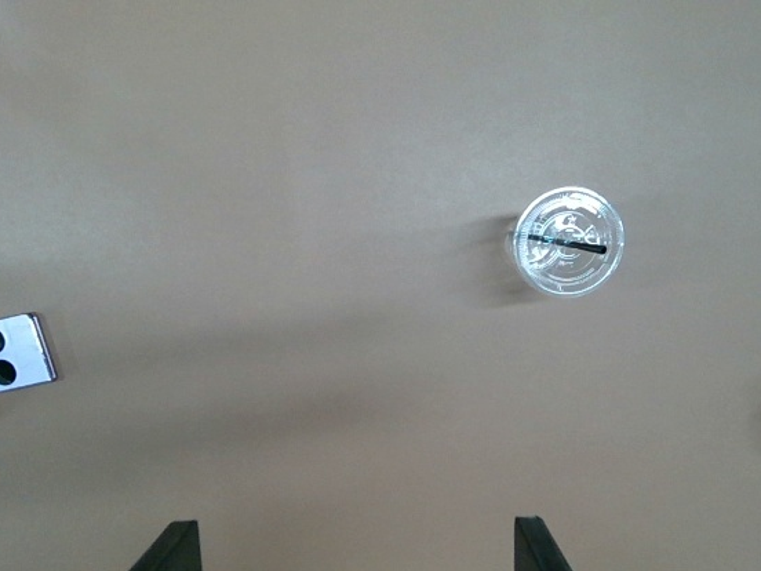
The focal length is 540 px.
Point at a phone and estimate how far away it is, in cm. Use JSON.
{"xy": [13, 353], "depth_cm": 62.7}
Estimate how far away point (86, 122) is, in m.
0.597
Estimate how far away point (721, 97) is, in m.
0.576
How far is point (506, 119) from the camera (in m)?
0.587
